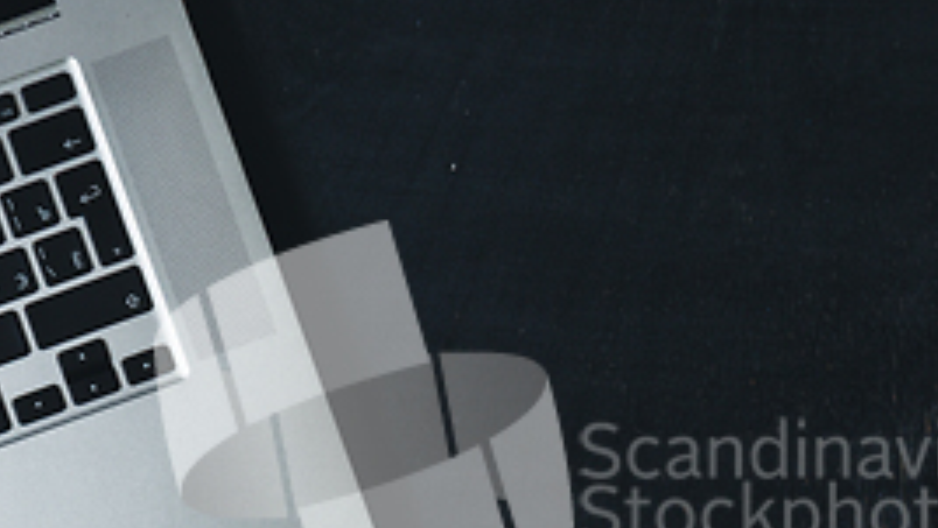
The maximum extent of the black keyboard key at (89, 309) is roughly 4.1 cm.
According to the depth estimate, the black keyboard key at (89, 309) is 71.4 cm from the camera.
